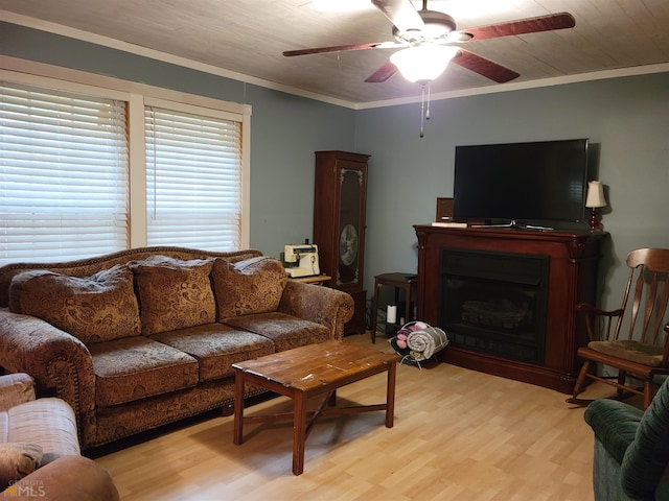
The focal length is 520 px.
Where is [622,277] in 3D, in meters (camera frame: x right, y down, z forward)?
(2.15, 0.20, 3.91)

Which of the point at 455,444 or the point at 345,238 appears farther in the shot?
the point at 345,238

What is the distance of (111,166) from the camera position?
3615 millimetres

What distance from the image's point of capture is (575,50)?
3379 millimetres

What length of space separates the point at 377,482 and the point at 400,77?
3.01 m

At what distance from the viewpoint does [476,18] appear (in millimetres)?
2840

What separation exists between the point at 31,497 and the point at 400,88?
4.17 m

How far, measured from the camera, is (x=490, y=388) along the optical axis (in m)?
3.78

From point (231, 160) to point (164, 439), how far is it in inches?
92.9

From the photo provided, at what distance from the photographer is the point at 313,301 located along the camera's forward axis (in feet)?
12.6

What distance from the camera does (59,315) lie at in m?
2.84

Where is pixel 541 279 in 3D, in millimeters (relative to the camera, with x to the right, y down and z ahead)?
(1507, 209, 3803)

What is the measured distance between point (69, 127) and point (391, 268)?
3.15 metres

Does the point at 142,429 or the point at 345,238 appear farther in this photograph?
the point at 345,238

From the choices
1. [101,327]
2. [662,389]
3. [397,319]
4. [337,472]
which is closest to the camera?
[662,389]

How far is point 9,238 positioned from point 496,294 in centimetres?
341

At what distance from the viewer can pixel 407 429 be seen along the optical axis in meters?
3.03

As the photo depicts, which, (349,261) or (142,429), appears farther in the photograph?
(349,261)

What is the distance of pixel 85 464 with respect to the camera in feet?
4.25

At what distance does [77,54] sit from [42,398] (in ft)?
7.19

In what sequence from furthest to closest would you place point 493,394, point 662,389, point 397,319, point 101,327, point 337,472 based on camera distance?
point 397,319 → point 493,394 → point 101,327 → point 337,472 → point 662,389

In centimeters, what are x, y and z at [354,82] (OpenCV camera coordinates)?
(17, -143, 446)

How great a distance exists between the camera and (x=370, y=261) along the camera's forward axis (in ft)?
18.0
